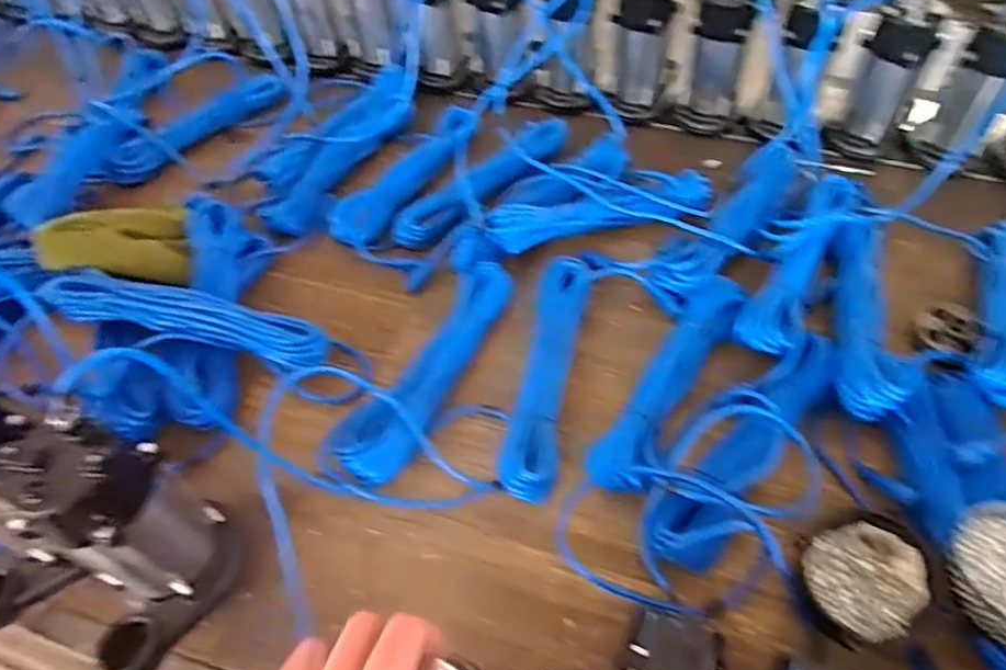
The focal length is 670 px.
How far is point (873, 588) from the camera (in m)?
0.63
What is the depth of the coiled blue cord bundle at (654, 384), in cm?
81.9
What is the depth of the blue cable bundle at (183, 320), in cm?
85.0
